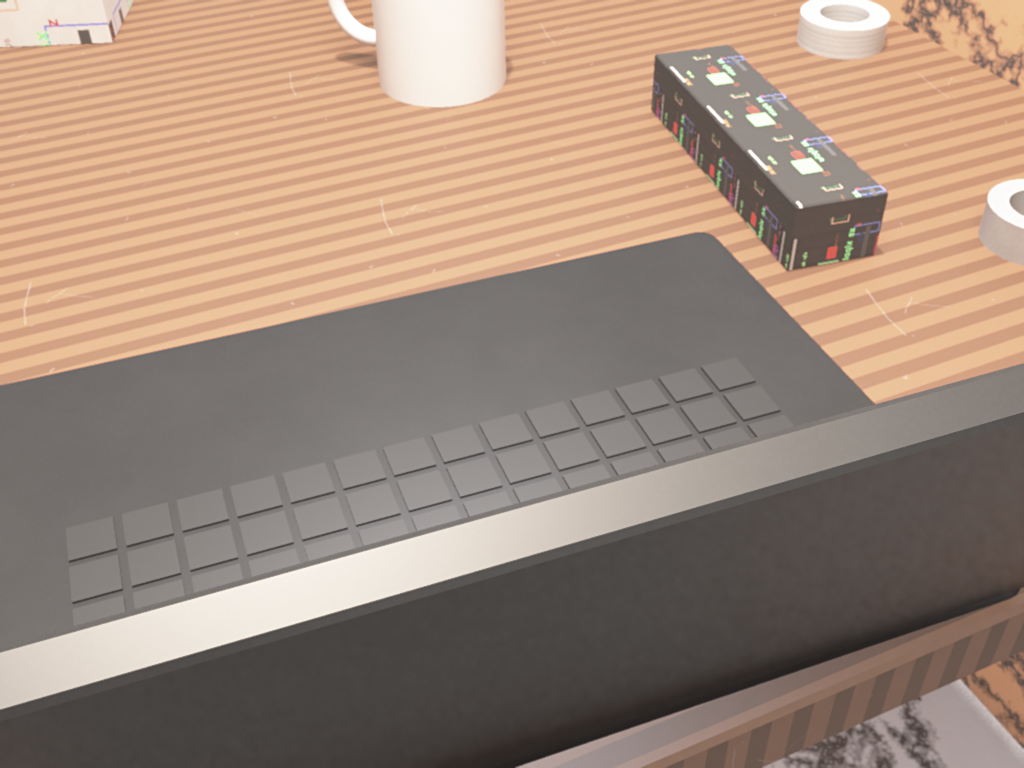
- Tell me how far it is between the laptop at (493, 589) and the box at (768, 158). Report lengths in inches.
- ~17.4 in.
- Please report the distance between the lens and the box at (768, 158). Report lengths in inches.
- ~21.3 in.
- Can you tell how far the laptop at (493, 589) is from the camera (inches)?
- ~5.5 in.
